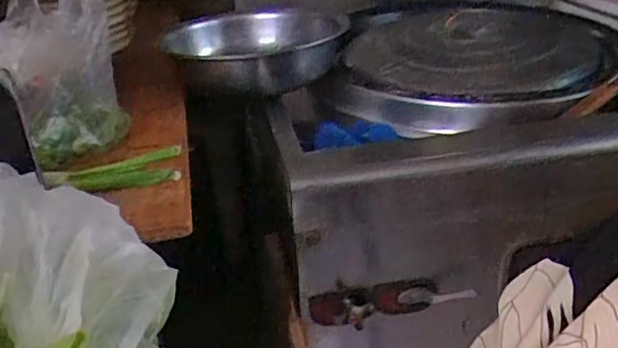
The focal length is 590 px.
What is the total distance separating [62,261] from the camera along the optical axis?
1.590ft

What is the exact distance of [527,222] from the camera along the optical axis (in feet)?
2.91

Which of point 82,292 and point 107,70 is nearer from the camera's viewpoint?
point 82,292

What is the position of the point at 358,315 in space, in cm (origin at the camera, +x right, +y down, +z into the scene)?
(7.5, 21.6, 89.3)

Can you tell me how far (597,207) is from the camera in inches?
35.49

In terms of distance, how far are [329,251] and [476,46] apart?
591 mm

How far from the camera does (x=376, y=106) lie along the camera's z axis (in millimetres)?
1025

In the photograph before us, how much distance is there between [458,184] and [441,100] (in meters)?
0.23

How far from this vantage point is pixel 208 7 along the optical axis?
224.0 centimetres

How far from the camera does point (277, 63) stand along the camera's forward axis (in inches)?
37.59

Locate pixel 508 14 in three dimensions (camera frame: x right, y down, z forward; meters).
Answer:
(0.432, -0.346, 1.271)

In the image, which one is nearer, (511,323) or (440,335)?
(511,323)

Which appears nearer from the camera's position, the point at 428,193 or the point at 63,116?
the point at 63,116

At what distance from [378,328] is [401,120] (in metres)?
0.35

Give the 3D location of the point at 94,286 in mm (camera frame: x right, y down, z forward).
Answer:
(-165, 87, 453)

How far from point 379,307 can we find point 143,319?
526 mm

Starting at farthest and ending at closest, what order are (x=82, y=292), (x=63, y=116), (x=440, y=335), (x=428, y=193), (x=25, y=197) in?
(x=440, y=335) > (x=428, y=193) > (x=63, y=116) > (x=25, y=197) > (x=82, y=292)

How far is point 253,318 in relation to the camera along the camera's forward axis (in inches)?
34.03

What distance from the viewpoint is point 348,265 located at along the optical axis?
33.86 inches

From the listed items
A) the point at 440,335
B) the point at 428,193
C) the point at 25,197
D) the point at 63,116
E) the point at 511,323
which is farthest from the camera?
the point at 440,335

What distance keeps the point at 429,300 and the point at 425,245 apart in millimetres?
96

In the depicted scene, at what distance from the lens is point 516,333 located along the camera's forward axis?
1.007 ft

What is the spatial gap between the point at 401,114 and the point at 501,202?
0.798ft
